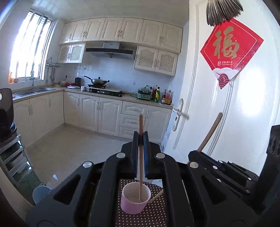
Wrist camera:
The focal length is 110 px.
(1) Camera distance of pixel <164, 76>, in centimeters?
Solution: approximately 208.6 cm
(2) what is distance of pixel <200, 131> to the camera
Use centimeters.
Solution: approximately 49.9 cm
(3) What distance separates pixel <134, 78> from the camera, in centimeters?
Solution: approximately 211.8 cm
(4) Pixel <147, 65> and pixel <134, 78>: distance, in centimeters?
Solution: approximately 40.3 cm
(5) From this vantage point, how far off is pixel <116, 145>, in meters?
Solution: approximately 1.681 m
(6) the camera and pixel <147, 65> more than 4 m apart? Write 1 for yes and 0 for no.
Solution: 0
